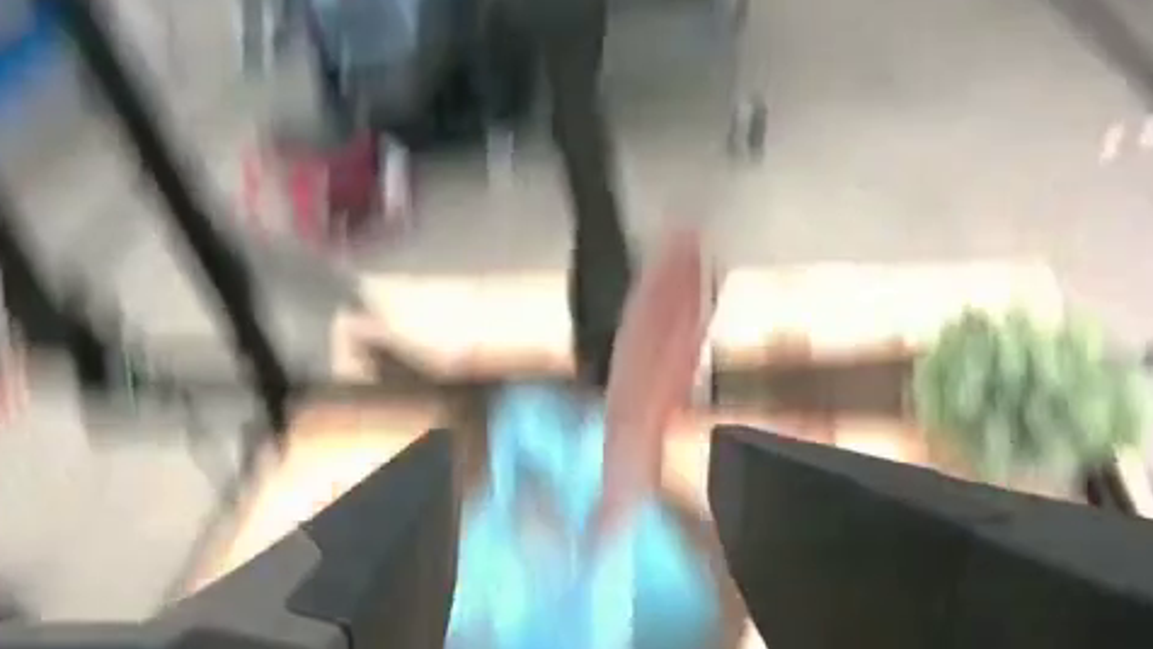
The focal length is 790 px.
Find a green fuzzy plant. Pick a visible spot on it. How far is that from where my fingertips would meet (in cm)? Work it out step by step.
Where the fingertips would meet: at (585, 454), depth ≈ 10.9 cm
Green fuzzy plant: at (1025, 391), depth ≈ 54.0 cm
Ahead = object depth − fingertip depth = 54.0 − 10.9 = 43.1 cm
Right of the fingertips ≈ 34.9 cm
Down from the fingertips ≈ 3.0 cm
Distance = √(ahead² + right² + down²) = √(43.1² + 34.9² + 3.0²) = 55.5 cm
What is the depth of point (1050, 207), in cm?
200.4
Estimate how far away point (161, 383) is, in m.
0.93
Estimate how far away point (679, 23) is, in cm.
240.7
